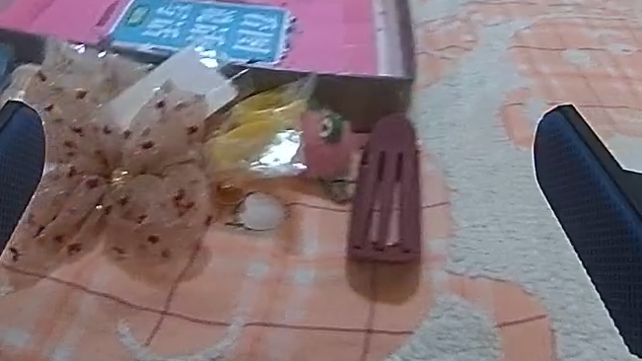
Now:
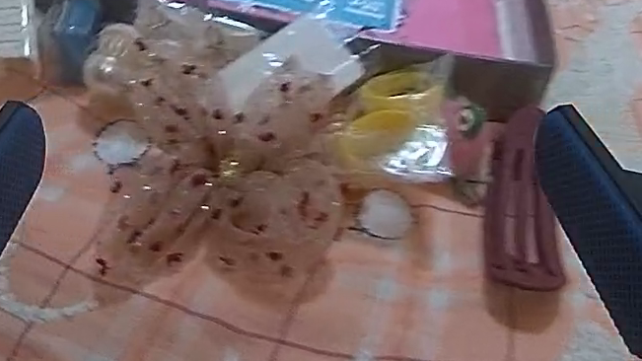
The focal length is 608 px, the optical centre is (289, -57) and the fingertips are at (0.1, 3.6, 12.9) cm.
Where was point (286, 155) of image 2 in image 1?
[165, 161]
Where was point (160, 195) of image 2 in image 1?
[60, 197]
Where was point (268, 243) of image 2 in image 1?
[148, 229]
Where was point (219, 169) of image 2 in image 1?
[111, 176]
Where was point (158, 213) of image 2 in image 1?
[59, 211]
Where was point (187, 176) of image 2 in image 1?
[83, 180]
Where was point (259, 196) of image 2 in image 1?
[142, 194]
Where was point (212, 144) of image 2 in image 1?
[105, 156]
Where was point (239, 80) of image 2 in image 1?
[128, 104]
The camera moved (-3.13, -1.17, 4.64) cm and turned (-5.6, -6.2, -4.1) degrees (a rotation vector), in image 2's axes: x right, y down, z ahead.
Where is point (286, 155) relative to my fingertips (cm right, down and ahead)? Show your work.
Same point in image 1: (165, 161)
Lens distortion: too large to triangulate
Depth: about 21.9 cm
Right of the camera: about -0.1 cm
Down from the camera: about 8.0 cm
From the fingertips = (right, down, depth) - fingertips = (-0.1, 8.0, 21.9) - (0.1, 3.6, 12.9) = (-0.2, 4.4, 9.0) cm
Between the fingers? no
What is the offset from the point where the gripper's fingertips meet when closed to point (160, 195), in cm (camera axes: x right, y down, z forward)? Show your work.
Same point in image 1: (60, 197)
Lens distortion: too large to triangulate
Depth: about 19.6 cm
Right of the camera: about -4.5 cm
Down from the camera: about 8.8 cm
From the fingertips = (right, down, depth) - fingertips = (-4.5, 8.8, 19.6) - (0.1, 3.6, 12.9) = (-4.6, 5.2, 6.7) cm
Between the fingers? no
